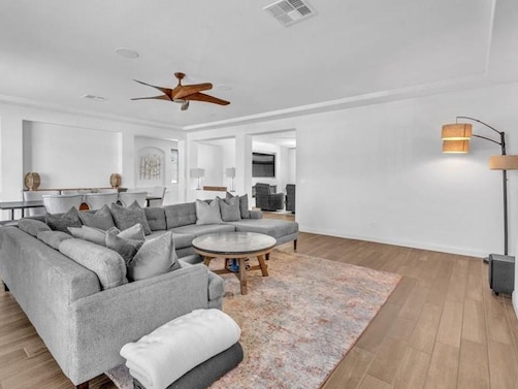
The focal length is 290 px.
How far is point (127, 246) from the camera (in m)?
2.04
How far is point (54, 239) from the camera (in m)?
2.29
